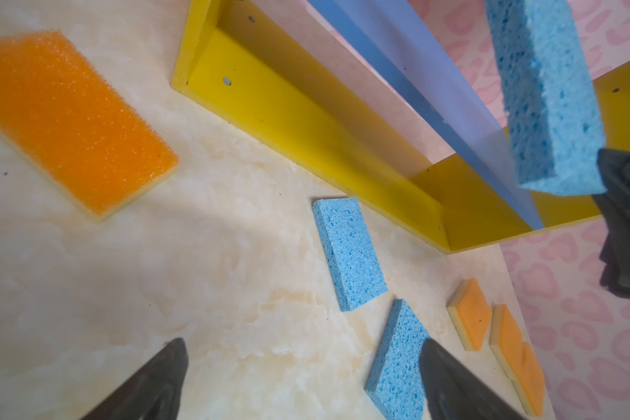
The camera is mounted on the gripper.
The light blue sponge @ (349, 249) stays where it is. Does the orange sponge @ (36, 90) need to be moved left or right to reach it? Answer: right
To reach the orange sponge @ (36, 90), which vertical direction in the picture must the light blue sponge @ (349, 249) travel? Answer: up
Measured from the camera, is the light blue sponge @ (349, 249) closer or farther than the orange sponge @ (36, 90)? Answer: farther
